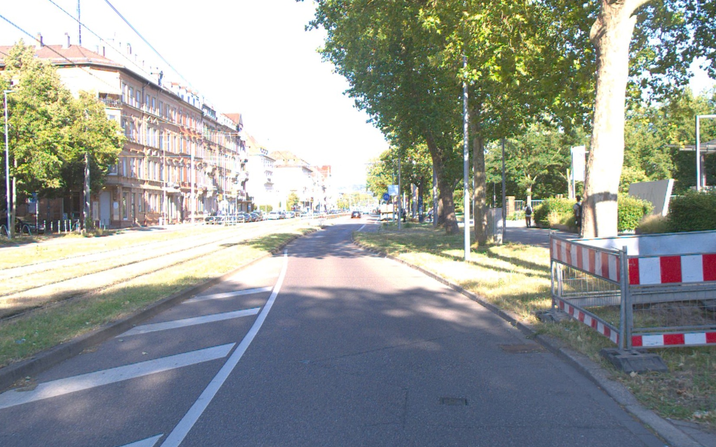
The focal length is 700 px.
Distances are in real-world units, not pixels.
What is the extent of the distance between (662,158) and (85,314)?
7671 centimetres

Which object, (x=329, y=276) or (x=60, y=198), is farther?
(x=60, y=198)

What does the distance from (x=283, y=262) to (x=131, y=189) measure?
55382 millimetres

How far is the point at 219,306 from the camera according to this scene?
12.4 metres

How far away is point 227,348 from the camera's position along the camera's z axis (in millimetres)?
8370

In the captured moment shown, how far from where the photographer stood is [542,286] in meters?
12.0

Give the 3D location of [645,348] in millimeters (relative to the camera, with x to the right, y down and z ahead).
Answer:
(2805, 1160, 6807)

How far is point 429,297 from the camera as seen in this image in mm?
13566

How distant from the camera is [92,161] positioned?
63.0 metres

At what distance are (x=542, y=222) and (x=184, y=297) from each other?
3342cm

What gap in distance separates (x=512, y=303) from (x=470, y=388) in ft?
16.1

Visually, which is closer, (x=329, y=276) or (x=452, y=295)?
(x=452, y=295)

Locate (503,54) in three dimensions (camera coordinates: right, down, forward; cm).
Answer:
(344, -379, 1634)

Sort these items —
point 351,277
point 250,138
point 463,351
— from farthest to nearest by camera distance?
point 250,138, point 351,277, point 463,351

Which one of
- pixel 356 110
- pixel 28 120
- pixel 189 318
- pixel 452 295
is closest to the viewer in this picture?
pixel 189 318

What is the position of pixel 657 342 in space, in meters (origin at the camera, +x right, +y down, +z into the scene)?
(2.91, 1.11, 6.78)

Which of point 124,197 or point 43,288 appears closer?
point 43,288

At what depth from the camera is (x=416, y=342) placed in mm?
8637

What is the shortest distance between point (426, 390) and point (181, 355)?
3022 mm

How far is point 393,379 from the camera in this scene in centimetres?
664

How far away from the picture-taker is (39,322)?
9970 millimetres

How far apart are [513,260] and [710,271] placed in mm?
12802

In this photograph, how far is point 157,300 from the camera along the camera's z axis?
12228mm
